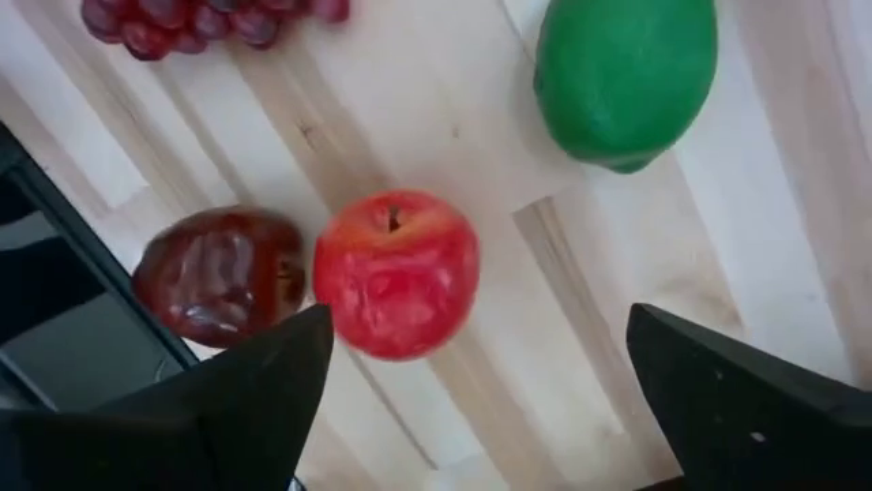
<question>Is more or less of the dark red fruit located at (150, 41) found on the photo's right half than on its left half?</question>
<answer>less</answer>
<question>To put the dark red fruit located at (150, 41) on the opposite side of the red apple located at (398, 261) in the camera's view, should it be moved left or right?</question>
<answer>right</answer>
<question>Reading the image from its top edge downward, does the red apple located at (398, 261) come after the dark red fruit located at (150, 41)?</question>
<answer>yes</answer>
